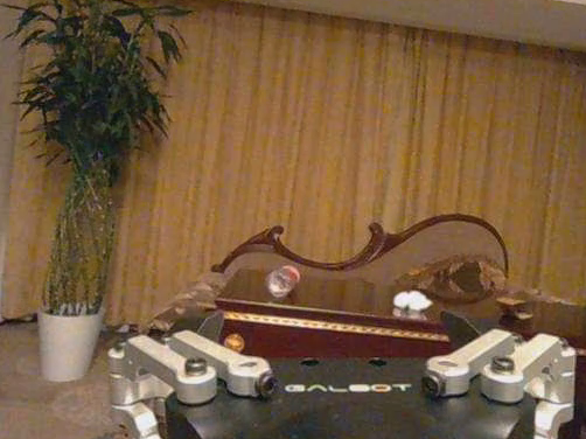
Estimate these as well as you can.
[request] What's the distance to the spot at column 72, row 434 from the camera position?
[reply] About 190.7 cm from the camera.
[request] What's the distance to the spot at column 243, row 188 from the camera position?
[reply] About 311.9 cm from the camera.
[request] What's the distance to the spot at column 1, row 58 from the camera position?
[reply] About 283.7 cm from the camera.
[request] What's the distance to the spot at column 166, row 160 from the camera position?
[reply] About 309.4 cm from the camera.
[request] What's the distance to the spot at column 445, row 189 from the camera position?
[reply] About 316.1 cm from the camera.
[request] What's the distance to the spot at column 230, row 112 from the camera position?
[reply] About 309.4 cm from the camera.
